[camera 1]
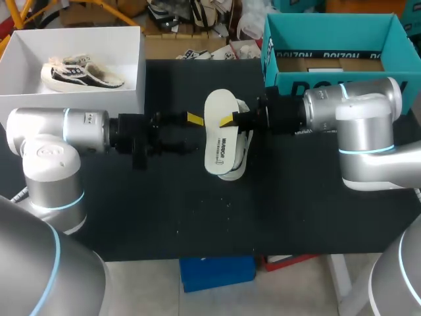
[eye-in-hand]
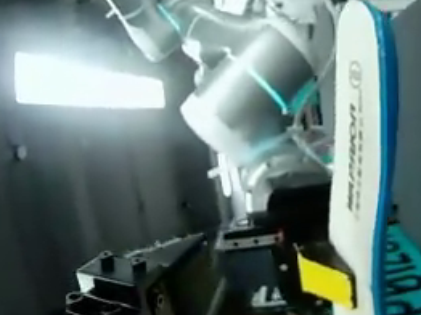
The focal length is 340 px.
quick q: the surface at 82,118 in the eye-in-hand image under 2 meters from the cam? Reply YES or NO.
NO
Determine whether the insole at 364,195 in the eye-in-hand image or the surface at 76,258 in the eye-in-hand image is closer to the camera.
insole at 364,195 in the eye-in-hand image
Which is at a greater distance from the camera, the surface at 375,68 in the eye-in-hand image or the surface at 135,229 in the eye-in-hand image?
surface at 135,229 in the eye-in-hand image
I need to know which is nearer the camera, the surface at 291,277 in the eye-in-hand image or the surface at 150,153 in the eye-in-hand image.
surface at 291,277 in the eye-in-hand image
